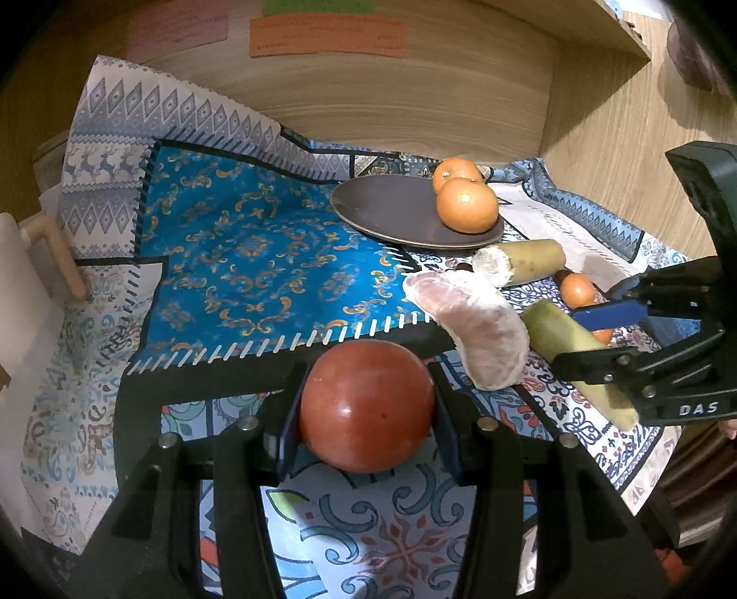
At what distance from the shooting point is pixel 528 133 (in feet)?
1.363

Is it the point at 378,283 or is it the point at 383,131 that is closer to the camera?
the point at 378,283

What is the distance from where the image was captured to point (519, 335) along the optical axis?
0.156 metres

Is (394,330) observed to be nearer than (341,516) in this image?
No

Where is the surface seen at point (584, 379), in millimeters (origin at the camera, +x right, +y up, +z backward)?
(118, -45, -117)

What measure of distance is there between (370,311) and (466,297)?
0.224ft

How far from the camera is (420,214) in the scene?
0.313m

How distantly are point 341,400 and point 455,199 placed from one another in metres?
0.235

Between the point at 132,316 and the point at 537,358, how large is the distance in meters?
0.316

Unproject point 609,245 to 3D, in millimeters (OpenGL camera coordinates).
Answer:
(394, 84, -332)

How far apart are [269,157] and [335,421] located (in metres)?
0.282

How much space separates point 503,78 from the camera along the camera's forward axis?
1.090 feet

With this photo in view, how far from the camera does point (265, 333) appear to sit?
0.557 ft

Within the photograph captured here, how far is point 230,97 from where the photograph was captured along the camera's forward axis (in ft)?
0.875

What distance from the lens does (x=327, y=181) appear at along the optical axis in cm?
35.1

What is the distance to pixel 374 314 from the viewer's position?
19.4 cm

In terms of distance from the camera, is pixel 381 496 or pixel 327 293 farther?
pixel 327 293

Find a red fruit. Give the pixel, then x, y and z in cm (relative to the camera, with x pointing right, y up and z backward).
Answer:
(366, 406), at (-0.1, -3.2, -7.9)
